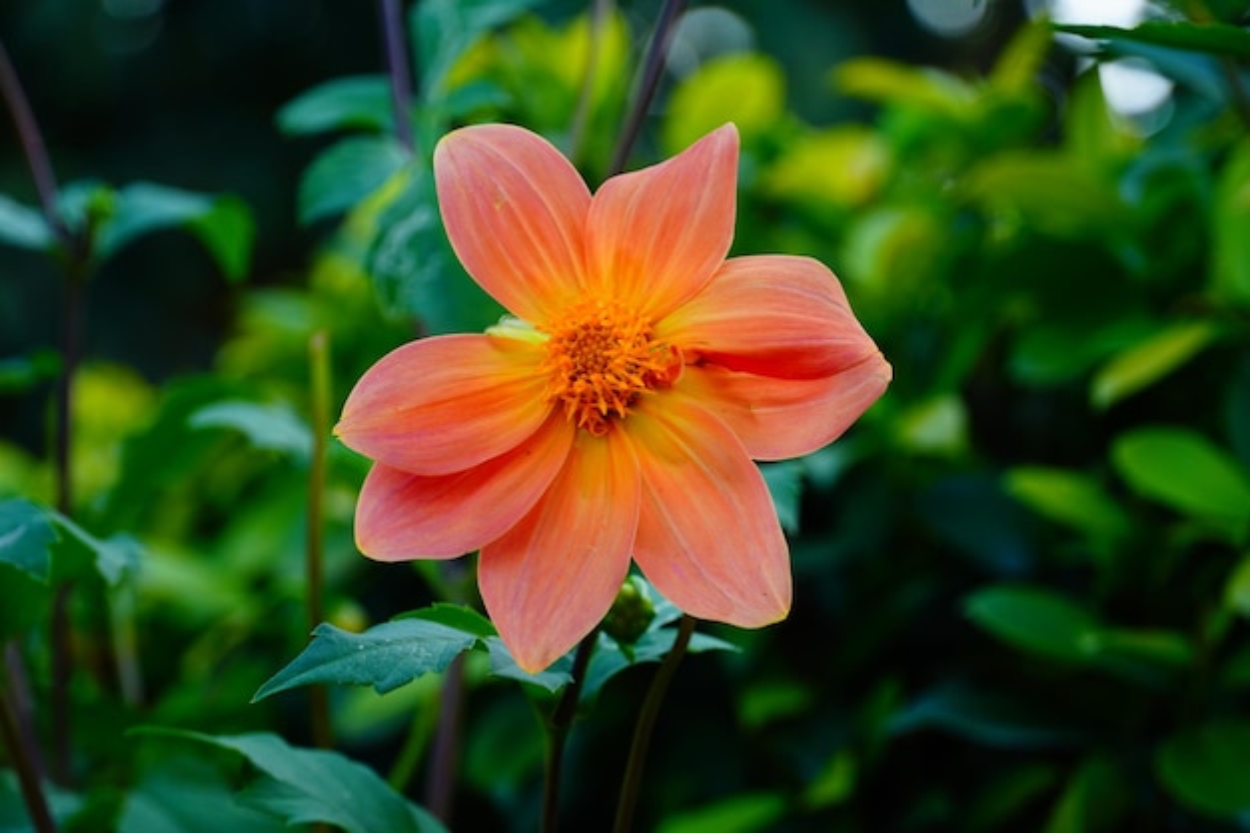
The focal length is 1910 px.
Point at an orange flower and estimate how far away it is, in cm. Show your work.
Position in the image: (608, 392)
Opposite edges: (484, 600), (735, 132)
Size in pixels = sqrt((735 - 484)**2 + (600 - 132)**2) = 531 px
Real size ~ 8.0 cm
Distance = focal length * real size / size in pixels = 1910 * 8.0 / 531 = 28.8 cm
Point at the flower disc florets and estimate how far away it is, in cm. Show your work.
Position in the image: (604, 362)
Opposite edges: (548, 384), (669, 344)
Size in pixels = sqrt((669 - 548)**2 + (384 - 344)**2) = 127 px
Real size ~ 2.0 cm
Distance = focal length * real size / size in pixels = 1910 * 2.0 / 127 = 30.1 cm
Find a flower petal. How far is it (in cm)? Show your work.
Position in the image: (564, 554)
Opposite edges: (514, 656), (622, 438)
Size in pixels = sqrt((622 - 514)**2 + (656 - 438)**2) = 243 px
Real size ~ 3.6 cm
Distance = focal length * real size / size in pixels = 1910 * 3.6 / 243 = 28.3 cm
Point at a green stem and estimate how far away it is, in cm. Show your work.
Position in the image: (316, 518)
Opposite edges: (320, 330), (320, 746)
Size in pixels = 746 - 330 = 416 px
Real size ~ 8.7 cm
Distance = focal length * real size / size in pixels = 1910 * 8.7 / 416 = 39.9 cm
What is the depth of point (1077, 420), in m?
0.525
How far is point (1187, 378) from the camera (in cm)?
50.3
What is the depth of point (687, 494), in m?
0.285
